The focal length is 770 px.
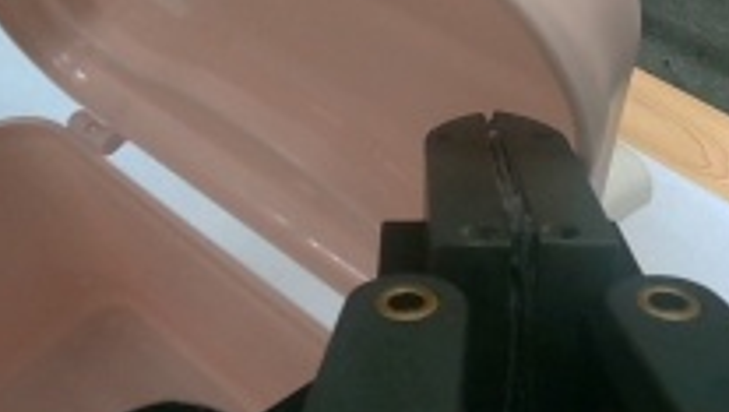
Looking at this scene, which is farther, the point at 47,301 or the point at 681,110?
the point at 681,110

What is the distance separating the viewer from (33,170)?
0.301 metres

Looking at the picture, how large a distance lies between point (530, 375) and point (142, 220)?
22.5 cm

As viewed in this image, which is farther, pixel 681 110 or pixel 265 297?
pixel 681 110

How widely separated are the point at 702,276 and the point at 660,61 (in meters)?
1.109

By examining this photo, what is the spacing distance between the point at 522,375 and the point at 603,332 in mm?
12

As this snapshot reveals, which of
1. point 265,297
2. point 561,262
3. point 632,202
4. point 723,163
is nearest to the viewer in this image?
point 561,262

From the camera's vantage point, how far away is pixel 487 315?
7.9 centimetres

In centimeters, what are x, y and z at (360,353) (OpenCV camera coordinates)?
(0.0, 1.2, 6.5)

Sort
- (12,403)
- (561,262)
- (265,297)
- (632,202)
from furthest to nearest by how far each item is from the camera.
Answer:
1. (632,202)
2. (12,403)
3. (265,297)
4. (561,262)

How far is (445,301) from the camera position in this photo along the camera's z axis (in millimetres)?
71

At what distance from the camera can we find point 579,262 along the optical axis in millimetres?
77

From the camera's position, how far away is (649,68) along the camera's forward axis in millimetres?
1367

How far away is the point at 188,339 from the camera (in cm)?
36.0

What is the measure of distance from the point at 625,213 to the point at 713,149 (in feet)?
0.311

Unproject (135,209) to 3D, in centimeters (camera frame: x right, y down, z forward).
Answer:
(-8.1, 0.1, 28.1)

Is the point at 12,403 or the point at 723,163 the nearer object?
the point at 12,403

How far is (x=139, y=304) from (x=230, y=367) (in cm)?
6.1

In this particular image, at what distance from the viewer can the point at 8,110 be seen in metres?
0.462

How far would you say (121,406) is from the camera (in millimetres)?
350

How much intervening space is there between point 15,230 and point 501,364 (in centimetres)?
28.2

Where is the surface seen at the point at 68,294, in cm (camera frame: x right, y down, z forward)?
(-13.2, 3.9, 36.2)

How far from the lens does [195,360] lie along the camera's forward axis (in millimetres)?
358
